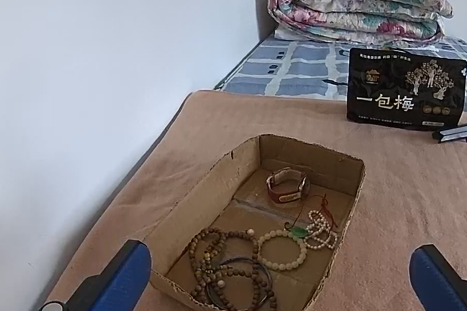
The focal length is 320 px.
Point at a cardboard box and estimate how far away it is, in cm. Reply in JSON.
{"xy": [231, 198], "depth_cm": 42.9}
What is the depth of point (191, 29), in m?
0.672
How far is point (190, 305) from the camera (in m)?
0.265
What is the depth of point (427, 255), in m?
0.096
